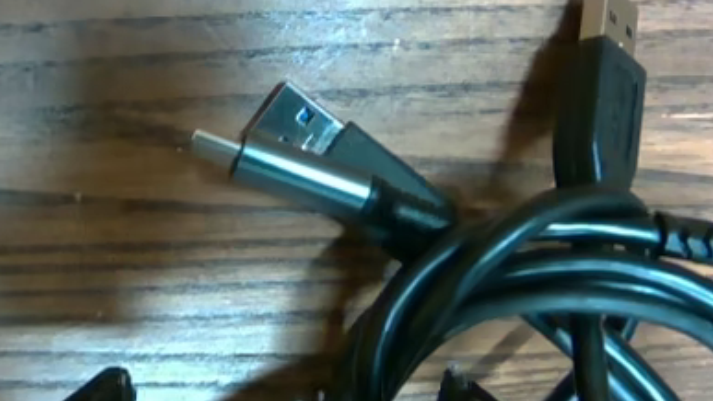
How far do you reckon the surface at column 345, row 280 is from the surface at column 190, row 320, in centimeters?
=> 3.1 cm
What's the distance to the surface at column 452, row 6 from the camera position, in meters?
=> 0.111 m
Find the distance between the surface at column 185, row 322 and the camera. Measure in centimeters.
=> 11.1 cm
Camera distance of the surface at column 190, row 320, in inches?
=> 4.4 in
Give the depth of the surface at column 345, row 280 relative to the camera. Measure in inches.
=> 4.6 in
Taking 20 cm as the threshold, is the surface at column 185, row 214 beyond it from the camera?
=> no
